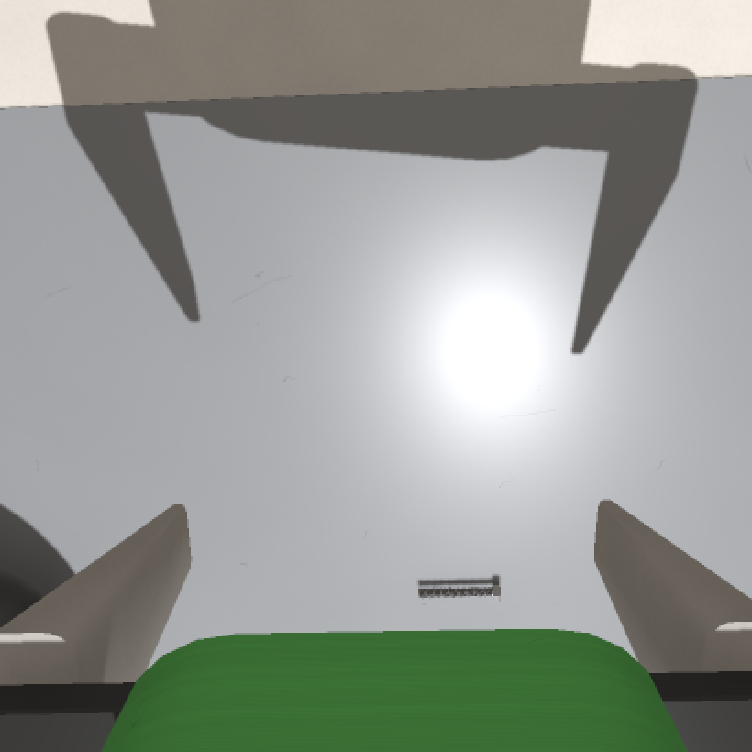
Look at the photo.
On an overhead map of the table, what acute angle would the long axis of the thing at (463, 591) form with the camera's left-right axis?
roughly 8 degrees
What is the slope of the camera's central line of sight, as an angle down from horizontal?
roughly 53 degrees
